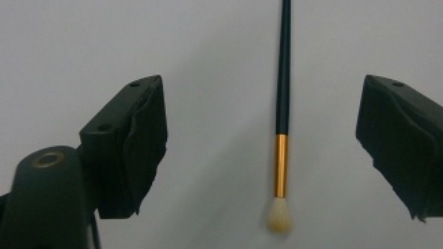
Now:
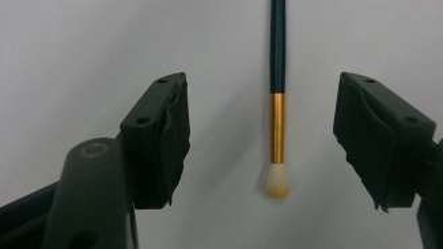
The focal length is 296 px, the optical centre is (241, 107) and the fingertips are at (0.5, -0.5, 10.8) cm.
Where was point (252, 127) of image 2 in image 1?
[257, 164]
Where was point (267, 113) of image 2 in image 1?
[272, 153]
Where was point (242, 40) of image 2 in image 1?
[252, 90]
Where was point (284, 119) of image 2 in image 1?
[287, 158]
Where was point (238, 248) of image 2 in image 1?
out of view
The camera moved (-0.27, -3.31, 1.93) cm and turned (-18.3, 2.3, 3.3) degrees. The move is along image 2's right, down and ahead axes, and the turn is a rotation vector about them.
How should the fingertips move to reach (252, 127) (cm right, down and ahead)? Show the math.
Match in image 1: (257, 164)
Lens distortion: small
With the camera's turn undone = (257, 164) rotated by (18.3, -2.3, -3.3) degrees = (245, 68)
Shift in y = 68 - 127 = -59 px
Pixels from centre = 68 - 107 = -39 px
Depth = (focal length * move down - pixels from centre * move ahead) / shift = (296 * (-3.31) - (-39) * 1.93) / (-59) = (-979.76 - (-75.27)) / (-59) = -904.49 / (-59) = 15.3 cm
Right of the camera = (x - centre x) * depth / focal length = (252 - 241) * 15.3 / 296 = 0.6 cm
Down from the camera = (y - centre y) * depth / focal length = (127 - 107) * 15.3 / 296 = 1.0 cm
Offset = (right, down, depth) - fingertips = (0.6, 1.0, 15.3) - (0.5, -0.5, 10.8) = (0.1, 1.5, 4.5) cm
Would closing now pinch that exact spot? no
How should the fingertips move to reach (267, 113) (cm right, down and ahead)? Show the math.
Match in image 1: (272, 153)
Lens distortion: small
With the camera's turn undone = (272, 153) rotated by (18.3, -2.3, -3.3) degrees = (260, 56)
Shift in y = 56 - 113 = -57 px
Pixels from centre = 56 - 107 = -51 px
Depth = (focal length * move down - pixels from centre * move ahead) / shift = (296 * (-3.31) - (-51) * 1.93) / (-57) = (-979.76 - (-98.43)) / (-57) = -881.33 / (-57) = 15.5 cm
Right of the camera = (x - centre x) * depth / focal length = (267 - 241) * 15.5 / 296 = 1.4 cm
Down from the camera = (y - centre y) * depth / focal length = (113 - 107) * 15.5 / 296 = 0.3 cm
Offset = (right, down, depth) - fingertips = (1.4, 0.3, 15.5) - (0.5, -0.5, 10.8) = (0.9, 0.8, 4.7) cm
Would closing now pinch that exact spot? no
